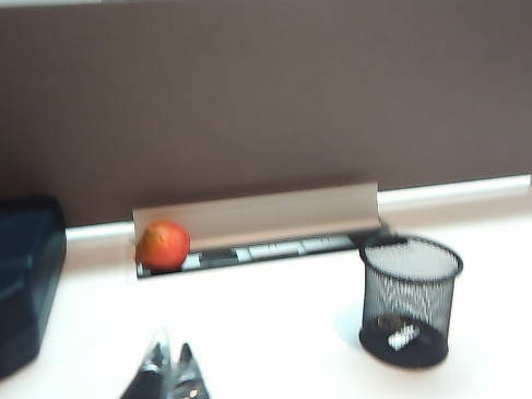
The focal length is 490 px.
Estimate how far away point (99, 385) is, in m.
0.464
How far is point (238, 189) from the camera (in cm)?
75.5
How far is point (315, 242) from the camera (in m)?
0.704
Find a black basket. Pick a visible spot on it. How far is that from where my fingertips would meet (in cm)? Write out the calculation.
Where the fingertips would meet: pixel (170, 363), depth ≈ 9.5 cm
Black basket: pixel (398, 338), depth ≈ 46.2 cm
Ahead = object depth − fingertip depth = 46.2 − 9.5 = 36.7 cm
Right of the fingertips ≈ 17.5 cm
Down from the fingertips ≈ 12.4 cm
Straight-line distance = √(ahead² + right² + down²) = √(36.7² + 17.5² + 12.4²) = 42.5 cm
